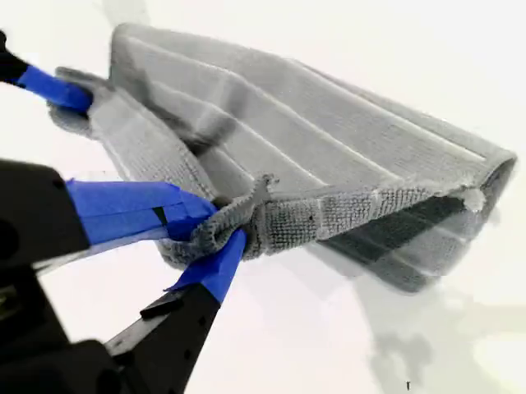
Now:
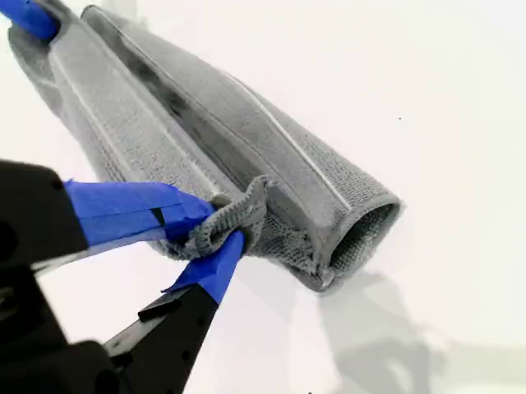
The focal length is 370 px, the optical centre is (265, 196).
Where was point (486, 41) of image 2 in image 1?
out of view
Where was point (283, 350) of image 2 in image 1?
[374, 347]
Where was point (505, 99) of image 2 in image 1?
out of view
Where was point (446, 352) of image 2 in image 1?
out of view
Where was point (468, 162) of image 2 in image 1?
out of view
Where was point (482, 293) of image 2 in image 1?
out of view
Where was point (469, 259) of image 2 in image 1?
out of view
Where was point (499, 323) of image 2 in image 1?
out of view
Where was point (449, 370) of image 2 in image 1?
out of view
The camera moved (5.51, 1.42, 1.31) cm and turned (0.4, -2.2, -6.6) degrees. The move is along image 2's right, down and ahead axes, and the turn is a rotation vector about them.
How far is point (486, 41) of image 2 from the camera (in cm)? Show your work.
Match in image 1: out of view, so can't triangulate
Depth ≈ 15.5 cm
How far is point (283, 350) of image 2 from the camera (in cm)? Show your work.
Match in image 1: (374, 347)
Lens distortion: small
With the camera's turn undone = (374, 347) rotated by (-0.4, 2.2, 6.6) degrees = (371, 364)
Parallax in x = 371 - 283 = 88 px
Pixels from centre = 371 - 265 = 106 px
Depth = (focal length * move right - pixels from centre * move ahead) / parallax = (370 * 5.51 - 106 * 1.31) / 88 = (2038.7 - 138.86) / 88 = 1899.84 / 88 = 21.6 cm
